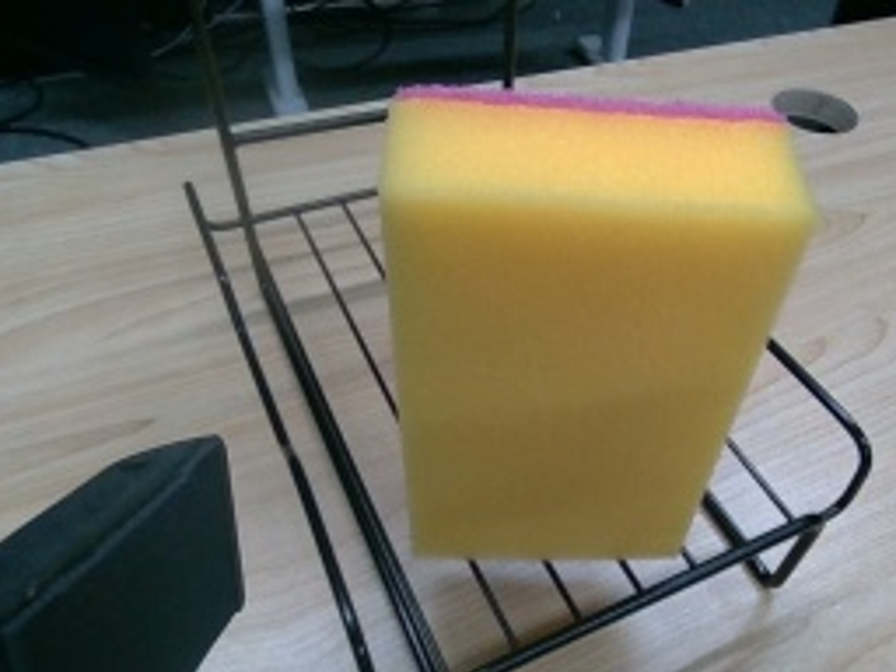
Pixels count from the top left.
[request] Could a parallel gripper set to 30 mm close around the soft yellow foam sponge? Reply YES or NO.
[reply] NO
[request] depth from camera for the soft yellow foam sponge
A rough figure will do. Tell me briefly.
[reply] 119 mm from the camera.
